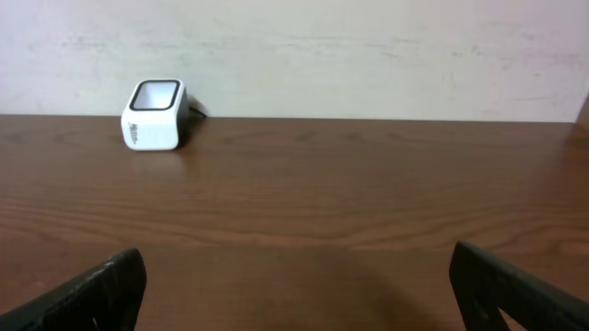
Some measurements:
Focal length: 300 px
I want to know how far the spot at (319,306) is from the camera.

Close to 26.4 cm.

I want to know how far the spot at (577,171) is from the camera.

Close to 45.7 cm.

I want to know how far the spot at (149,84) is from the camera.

Close to 51.9 cm.

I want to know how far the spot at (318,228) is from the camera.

Close to 34.6 cm.

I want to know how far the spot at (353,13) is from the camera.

Close to 51.3 cm.

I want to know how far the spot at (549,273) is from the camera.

Close to 29.7 cm.

